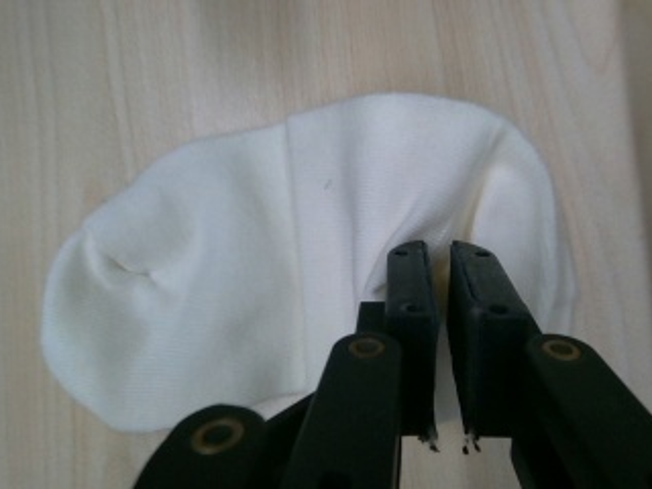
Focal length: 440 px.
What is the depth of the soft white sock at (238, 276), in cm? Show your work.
Physical size ≈ 15.4 cm
Endpoints: (41, 330), (552, 191)
Size in pixels = √((552 - 41)² + (330 - 191)²) = 530 px
Depth = focal length × physical size / size in pixels = 440 × 15.4 / 530 = 12.8 cm
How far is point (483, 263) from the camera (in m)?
0.089
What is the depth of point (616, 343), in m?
0.133
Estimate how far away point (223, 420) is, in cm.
5.6
